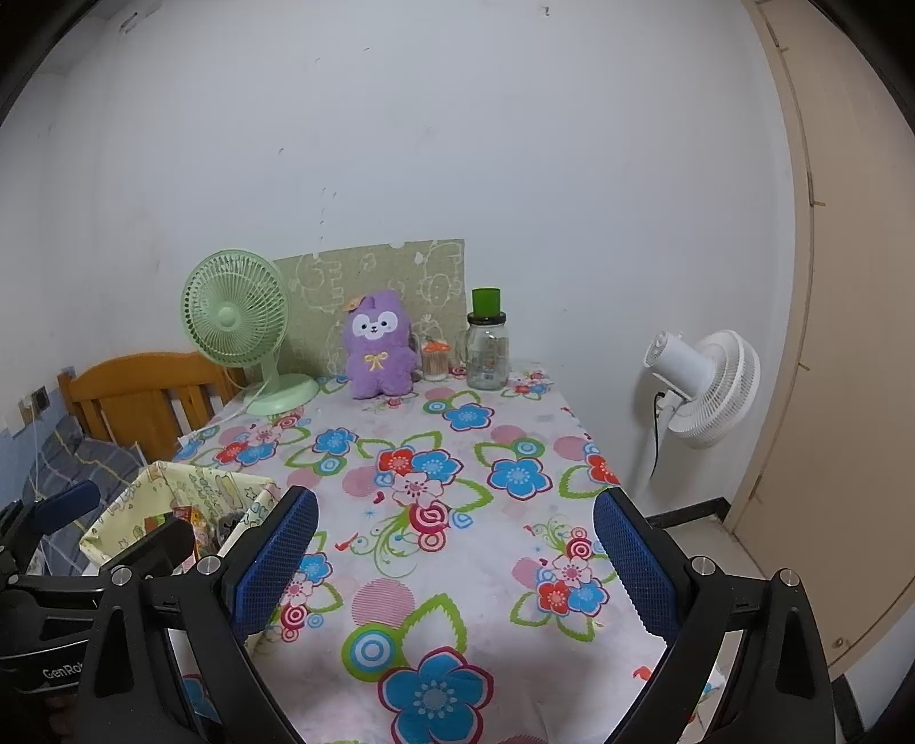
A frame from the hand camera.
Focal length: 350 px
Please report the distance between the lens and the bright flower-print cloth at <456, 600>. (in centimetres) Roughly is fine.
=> Depth: 27cm.
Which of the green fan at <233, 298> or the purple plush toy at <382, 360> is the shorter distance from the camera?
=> The green fan is nearer.
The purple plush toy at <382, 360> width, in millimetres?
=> My estimate is 126mm.
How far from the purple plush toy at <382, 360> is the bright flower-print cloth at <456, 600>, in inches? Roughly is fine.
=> About 18in apart.
